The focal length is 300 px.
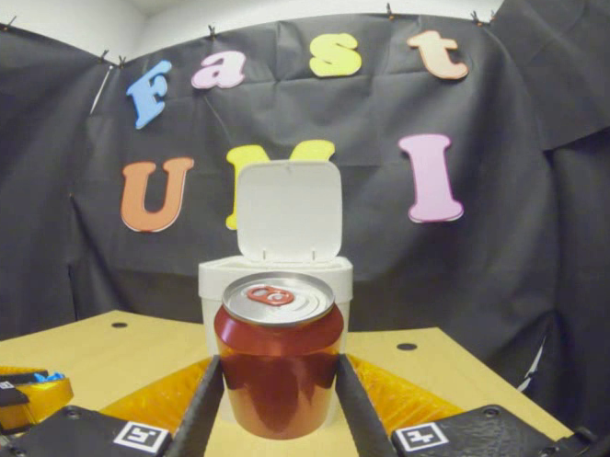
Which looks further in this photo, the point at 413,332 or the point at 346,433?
the point at 413,332

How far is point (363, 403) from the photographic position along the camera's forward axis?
3.64 inches

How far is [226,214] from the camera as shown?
932 mm

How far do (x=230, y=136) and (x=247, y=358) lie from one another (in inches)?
38.93

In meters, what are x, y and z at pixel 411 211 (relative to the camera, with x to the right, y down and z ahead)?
(0.313, -0.055, 0.816)

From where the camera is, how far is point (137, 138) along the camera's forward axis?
3.386ft

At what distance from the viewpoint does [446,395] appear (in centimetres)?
42.7

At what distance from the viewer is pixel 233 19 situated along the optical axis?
1172 millimetres

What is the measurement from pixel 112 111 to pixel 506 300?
1.81 meters

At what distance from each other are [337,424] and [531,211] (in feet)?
2.82

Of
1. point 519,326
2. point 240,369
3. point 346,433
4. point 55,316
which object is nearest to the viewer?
point 240,369

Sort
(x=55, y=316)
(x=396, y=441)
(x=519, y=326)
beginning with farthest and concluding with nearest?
(x=55, y=316) → (x=519, y=326) → (x=396, y=441)

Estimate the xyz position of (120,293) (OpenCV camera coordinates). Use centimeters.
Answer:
(-72.1, 29.1, 95.6)

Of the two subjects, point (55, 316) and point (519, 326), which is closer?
point (519, 326)

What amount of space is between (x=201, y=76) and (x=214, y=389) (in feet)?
4.20

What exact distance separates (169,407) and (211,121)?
1.09m

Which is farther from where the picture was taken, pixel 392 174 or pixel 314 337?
pixel 392 174

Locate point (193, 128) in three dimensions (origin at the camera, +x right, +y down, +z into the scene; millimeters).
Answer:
(-416, -435, 995)

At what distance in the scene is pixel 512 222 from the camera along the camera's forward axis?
0.74 metres

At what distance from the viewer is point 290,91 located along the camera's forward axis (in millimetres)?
971

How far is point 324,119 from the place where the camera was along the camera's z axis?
93.3 cm

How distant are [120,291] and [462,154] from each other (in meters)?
1.33

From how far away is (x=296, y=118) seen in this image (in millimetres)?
951
